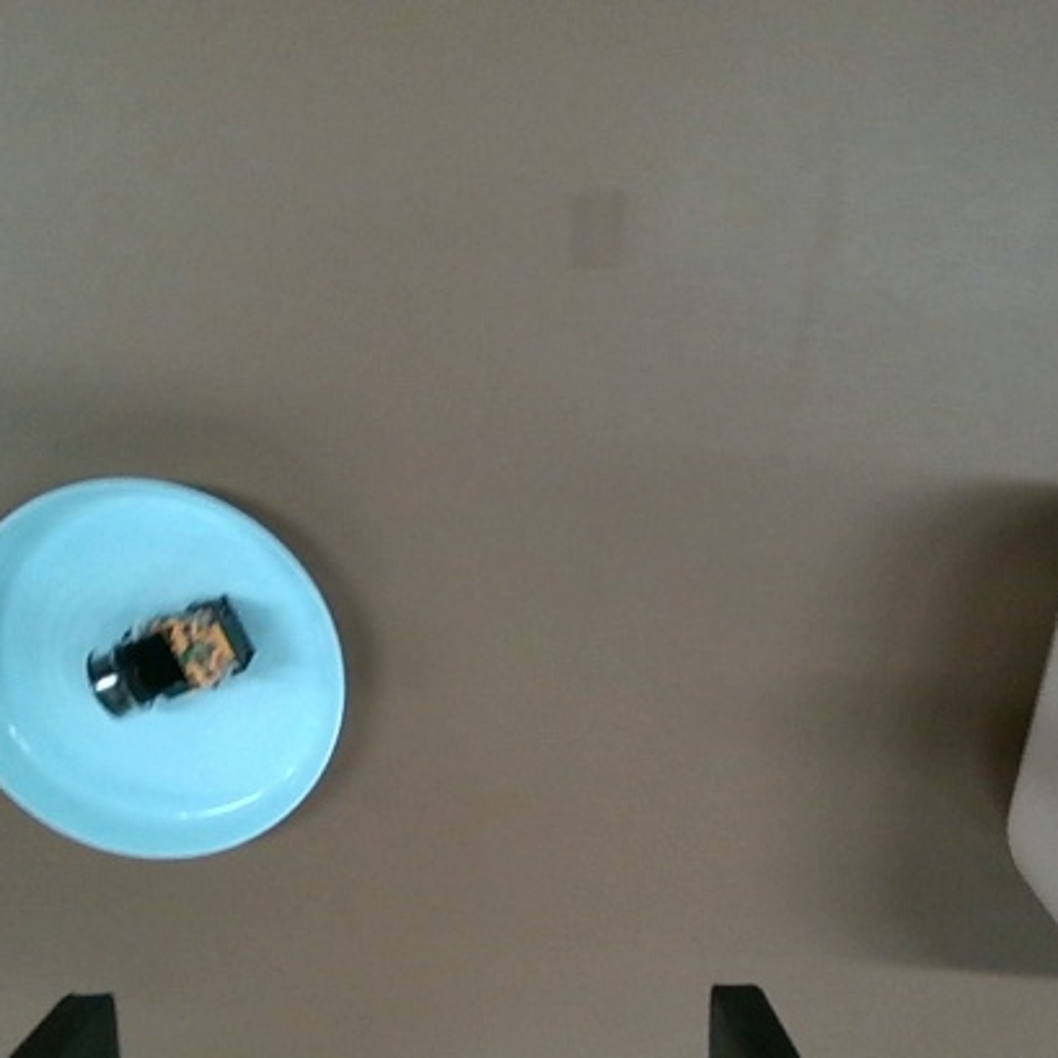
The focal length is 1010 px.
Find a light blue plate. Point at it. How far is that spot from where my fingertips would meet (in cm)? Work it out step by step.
Where the fingertips would meet: pixel (421, 1011), depth ≈ 16.4 cm
Light blue plate: pixel (197, 774), depth ≈ 49.7 cm
Forward = object depth − fingertip depth = 49.7 − 16.4 = 33.3 cm
Right of the fingertips ≈ -13.2 cm
Down from the fingertips ≈ 0.8 cm
Straight-line distance = √(forward² + right² + down²) = √(33.3² + (-13.2)² + 0.8²) = 35.8 cm
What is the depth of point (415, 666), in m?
0.482
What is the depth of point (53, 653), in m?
0.480
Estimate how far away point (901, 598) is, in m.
0.467
